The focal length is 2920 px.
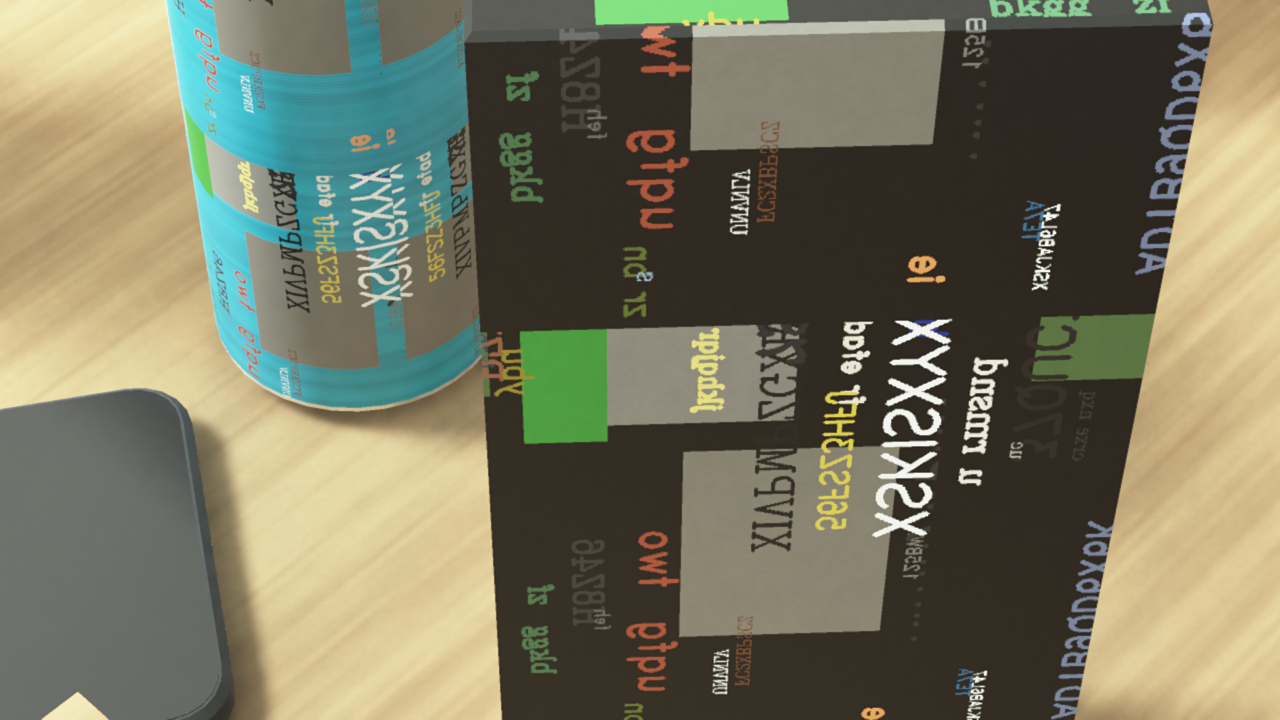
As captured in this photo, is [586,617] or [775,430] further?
[586,617]

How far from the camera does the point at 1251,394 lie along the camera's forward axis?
1.730 ft

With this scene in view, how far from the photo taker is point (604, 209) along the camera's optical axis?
304 millimetres

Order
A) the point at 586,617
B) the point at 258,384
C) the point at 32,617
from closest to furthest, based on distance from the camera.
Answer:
the point at 586,617 → the point at 32,617 → the point at 258,384

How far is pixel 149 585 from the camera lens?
0.49 m

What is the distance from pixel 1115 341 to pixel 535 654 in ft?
0.28

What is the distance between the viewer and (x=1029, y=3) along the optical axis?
0.29 metres

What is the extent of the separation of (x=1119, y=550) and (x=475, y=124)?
23.8cm

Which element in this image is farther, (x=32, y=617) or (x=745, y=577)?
(x=32, y=617)

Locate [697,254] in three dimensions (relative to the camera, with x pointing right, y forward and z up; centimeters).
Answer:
(0.6, 31.0, 1.1)

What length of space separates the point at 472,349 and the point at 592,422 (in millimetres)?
194

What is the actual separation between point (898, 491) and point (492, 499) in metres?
0.05

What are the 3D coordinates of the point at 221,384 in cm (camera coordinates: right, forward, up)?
(-7.6, 52.8, -0.4)

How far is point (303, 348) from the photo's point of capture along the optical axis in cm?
50.8

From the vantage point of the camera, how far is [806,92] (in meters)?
0.29

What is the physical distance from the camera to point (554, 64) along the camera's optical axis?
0.29 m

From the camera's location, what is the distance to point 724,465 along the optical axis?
0.34 m

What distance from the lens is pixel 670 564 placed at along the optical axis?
0.35 meters

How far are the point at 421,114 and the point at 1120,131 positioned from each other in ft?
0.63

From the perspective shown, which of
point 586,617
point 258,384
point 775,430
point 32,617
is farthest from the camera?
point 258,384

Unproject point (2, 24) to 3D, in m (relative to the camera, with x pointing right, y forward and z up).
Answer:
(-0.129, 0.592, 0.068)

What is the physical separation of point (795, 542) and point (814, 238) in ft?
0.17
